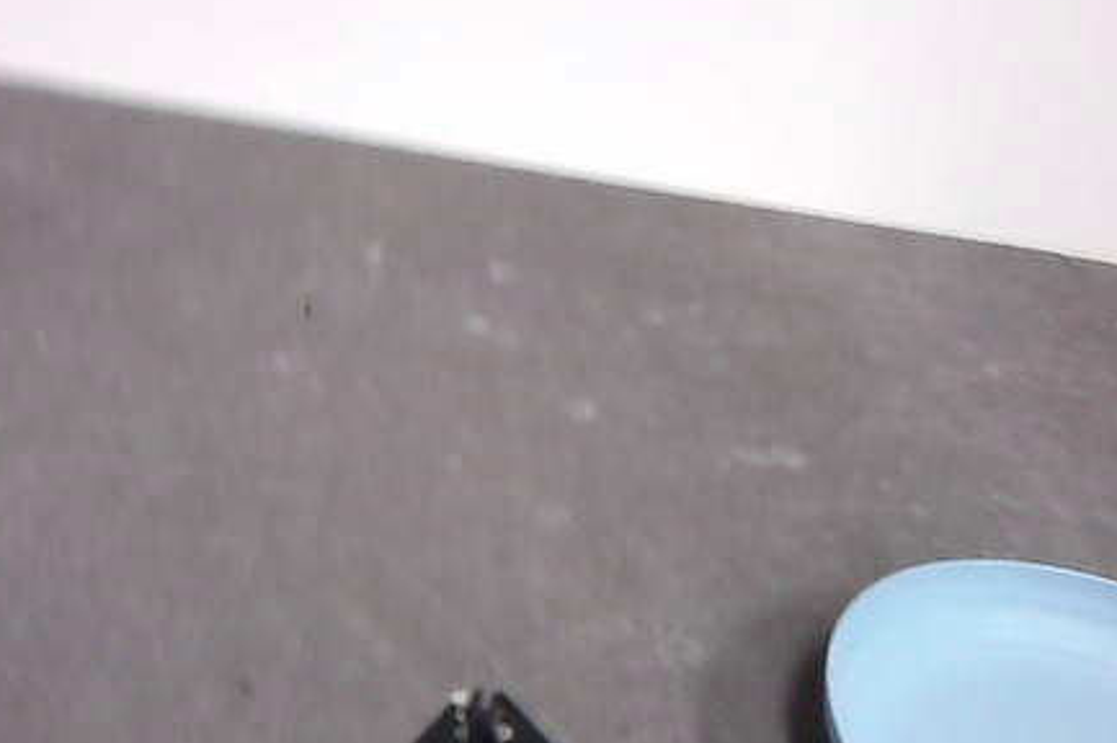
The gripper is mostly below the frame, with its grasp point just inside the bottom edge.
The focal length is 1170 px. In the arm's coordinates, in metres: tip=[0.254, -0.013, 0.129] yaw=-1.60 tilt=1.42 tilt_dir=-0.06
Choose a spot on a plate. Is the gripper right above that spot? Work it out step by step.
Plate: at (1061, 741)
Where the gripper would land: below the picture
Error right in the picture ~ 0.199 m
Error up in the picture ~ 0.168 m
Picture right, in the arm's axes = (cos(yaw), sin(yaw)) = (cos(-1.60), sin(-1.60)) = (-0.029, -1.000)
Picture up, in the arm's axes = (-sin(yaw), cos(yaw)) = (1.000, -0.029)
Move = error right * picture right + error up * picture up = 0.199 * (-0.029, -1.000) + 0.168 * (1.000, -0.029) = (0.162, -0.204) m
Goal = tip + move = (0.254, -0.013) + (0.162, -0.204) = (0.416, -0.217) m
Length of the move = sqrt(0.162**2 + (-0.204)**2) = 0.260 m
Lined up (within 0.02 m)? 0.260 >= 0.02, so no
